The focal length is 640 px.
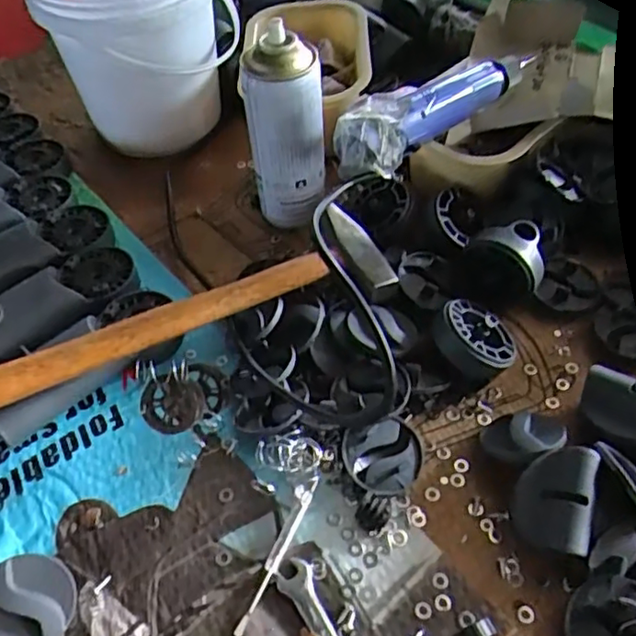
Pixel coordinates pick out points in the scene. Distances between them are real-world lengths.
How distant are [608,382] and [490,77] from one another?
0.300 meters

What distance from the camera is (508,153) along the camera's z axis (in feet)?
1.813

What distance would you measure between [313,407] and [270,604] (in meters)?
0.129

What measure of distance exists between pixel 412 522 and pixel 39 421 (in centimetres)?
27.5

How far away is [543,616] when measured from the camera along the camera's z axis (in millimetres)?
389

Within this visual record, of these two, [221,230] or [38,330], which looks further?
[221,230]

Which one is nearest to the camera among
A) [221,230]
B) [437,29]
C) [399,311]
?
[399,311]

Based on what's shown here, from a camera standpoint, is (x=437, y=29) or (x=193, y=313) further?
(x=437, y=29)

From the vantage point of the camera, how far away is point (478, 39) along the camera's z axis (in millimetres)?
665

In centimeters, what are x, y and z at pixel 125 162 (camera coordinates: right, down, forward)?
(-21.9, -17.7, 72.6)

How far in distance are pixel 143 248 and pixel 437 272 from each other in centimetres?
27.8

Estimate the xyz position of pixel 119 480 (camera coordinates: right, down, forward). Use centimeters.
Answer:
(-14.1, 11.5, 45.2)

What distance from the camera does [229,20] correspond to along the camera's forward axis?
67.9 centimetres

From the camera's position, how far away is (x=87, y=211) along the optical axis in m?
0.614

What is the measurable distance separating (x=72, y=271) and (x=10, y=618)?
282 millimetres

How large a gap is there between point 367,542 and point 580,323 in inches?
9.99

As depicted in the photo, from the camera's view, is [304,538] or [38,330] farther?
[38,330]

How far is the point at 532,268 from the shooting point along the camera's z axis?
1.663ft

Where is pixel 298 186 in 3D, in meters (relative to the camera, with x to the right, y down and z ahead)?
(-0.018, -0.119, 0.574)

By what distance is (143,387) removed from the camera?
506 millimetres

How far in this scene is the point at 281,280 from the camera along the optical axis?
50.3 cm

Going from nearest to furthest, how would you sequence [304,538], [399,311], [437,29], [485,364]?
[304,538]
[485,364]
[399,311]
[437,29]

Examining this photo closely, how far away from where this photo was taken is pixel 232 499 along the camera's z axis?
43.9cm
